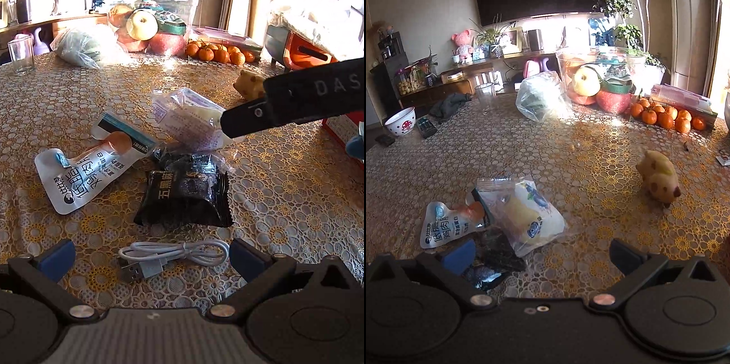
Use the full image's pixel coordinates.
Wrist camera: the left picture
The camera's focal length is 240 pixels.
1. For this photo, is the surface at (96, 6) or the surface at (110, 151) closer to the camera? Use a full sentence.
Of the surface at (96, 6) and the surface at (110, 151), the camera is closer to the surface at (110, 151).
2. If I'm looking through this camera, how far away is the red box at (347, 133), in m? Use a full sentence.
The distance from the camera to the red box at (347, 133) is 0.307 m.
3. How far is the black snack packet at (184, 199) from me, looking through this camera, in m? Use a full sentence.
The distance from the camera to the black snack packet at (184, 199) is 0.168 m.
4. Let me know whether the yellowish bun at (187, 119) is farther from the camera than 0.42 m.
No
